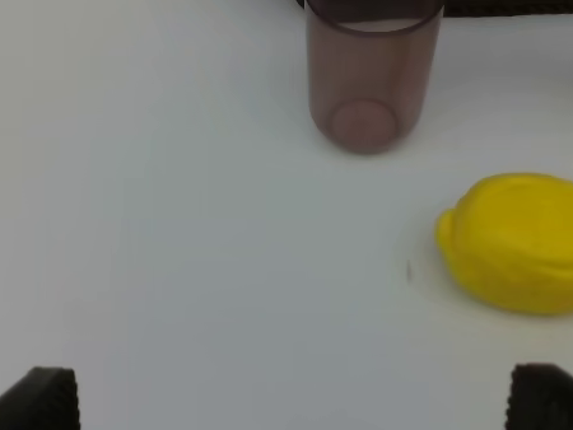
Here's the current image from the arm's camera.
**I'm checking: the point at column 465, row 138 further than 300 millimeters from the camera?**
yes

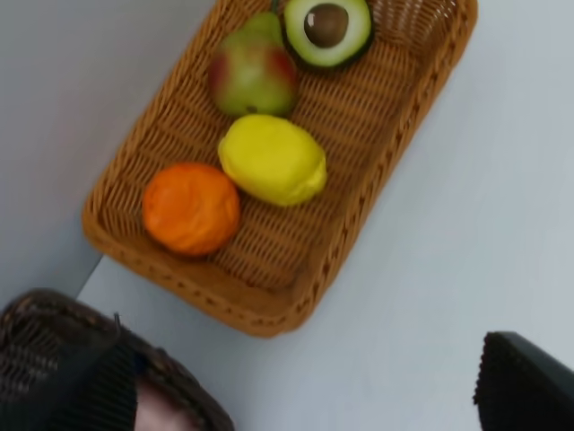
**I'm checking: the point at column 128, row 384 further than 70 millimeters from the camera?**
yes

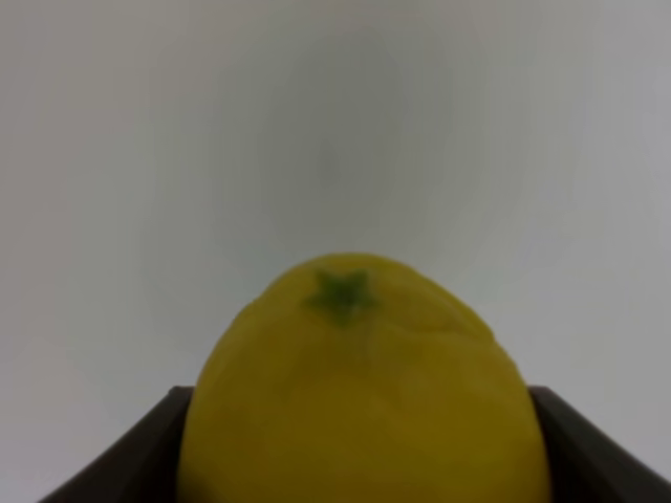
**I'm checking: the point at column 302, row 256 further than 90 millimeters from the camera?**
yes

